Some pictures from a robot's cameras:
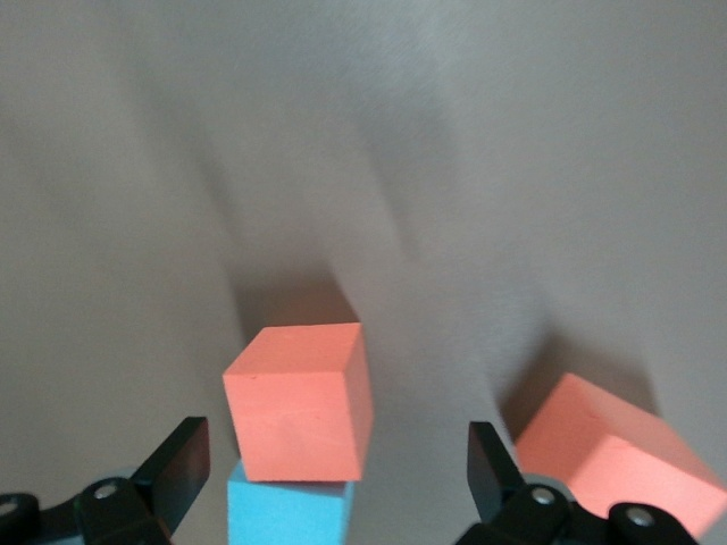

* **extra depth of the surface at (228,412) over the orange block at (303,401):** 7.7 cm
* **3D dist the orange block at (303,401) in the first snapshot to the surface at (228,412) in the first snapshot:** 10.1 cm
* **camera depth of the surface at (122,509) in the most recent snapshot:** 9.6 cm
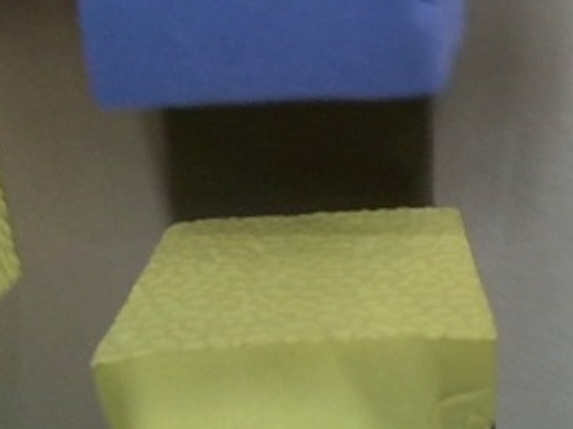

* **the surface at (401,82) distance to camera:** 13.3 cm
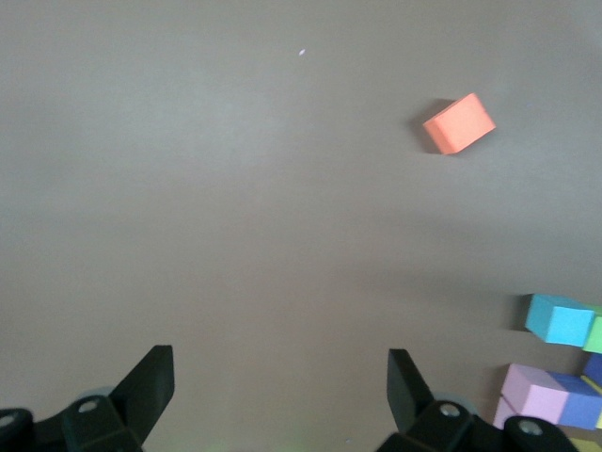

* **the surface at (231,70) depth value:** 57.6 cm
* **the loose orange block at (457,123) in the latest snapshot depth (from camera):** 51.6 cm
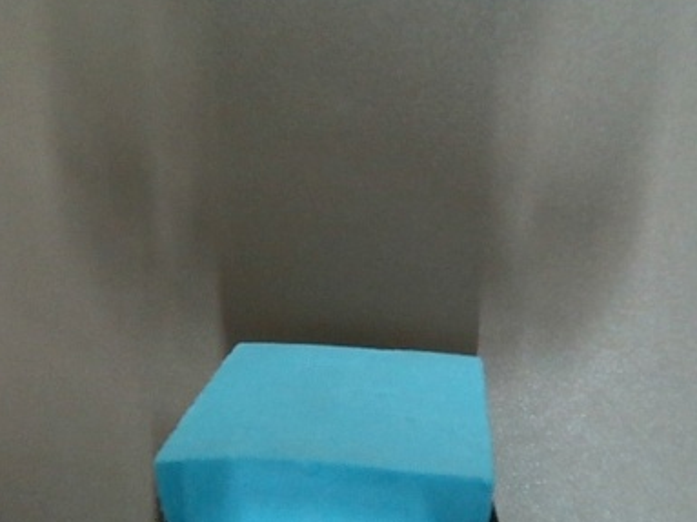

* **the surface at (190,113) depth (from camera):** 17.9 cm
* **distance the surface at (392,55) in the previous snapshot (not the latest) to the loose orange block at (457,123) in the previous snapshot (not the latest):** 15.1 cm
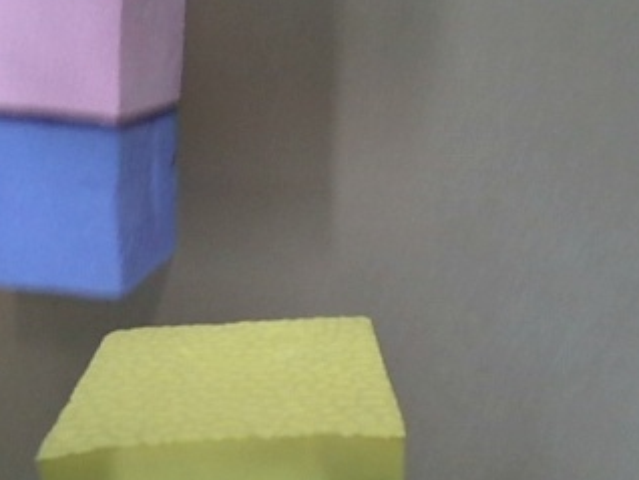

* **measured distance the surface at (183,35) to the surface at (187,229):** 7.6 cm
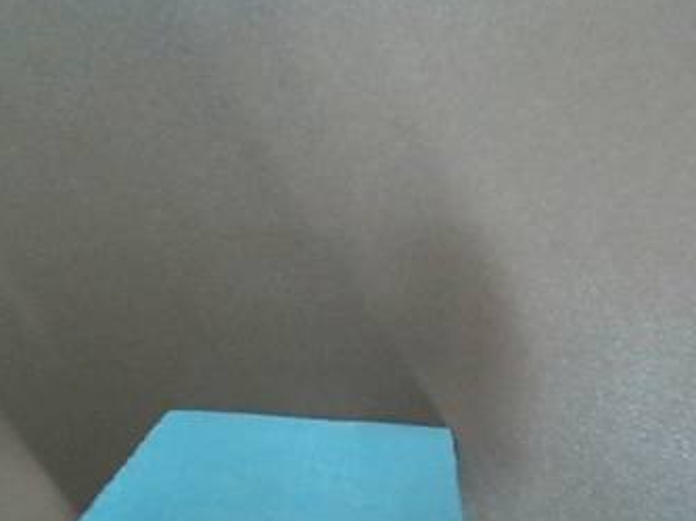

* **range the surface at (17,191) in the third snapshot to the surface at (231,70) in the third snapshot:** 43.1 cm
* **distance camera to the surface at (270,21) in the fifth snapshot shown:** 29.2 cm
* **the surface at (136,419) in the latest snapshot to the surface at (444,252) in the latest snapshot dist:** 7.5 cm
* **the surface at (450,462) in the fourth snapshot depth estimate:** 12.0 cm
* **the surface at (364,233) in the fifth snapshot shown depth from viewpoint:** 30.8 cm
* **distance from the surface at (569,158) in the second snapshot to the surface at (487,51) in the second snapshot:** 3.1 cm
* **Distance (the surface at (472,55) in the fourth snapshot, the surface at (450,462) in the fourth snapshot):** 9.3 cm
